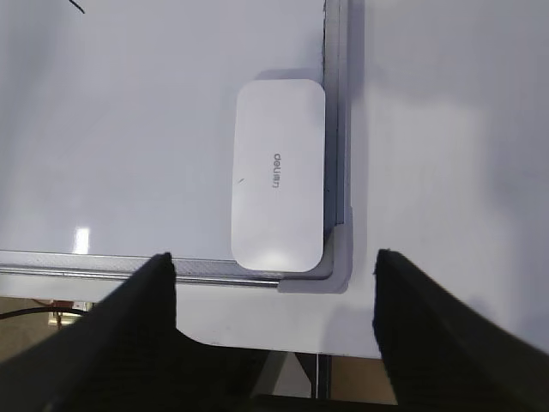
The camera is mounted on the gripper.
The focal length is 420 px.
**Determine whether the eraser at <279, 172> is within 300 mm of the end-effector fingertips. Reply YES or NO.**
YES.

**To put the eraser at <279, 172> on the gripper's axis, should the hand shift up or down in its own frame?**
Down.

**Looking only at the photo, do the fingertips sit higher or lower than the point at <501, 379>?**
Higher.

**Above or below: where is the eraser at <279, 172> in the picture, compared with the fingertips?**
Above.

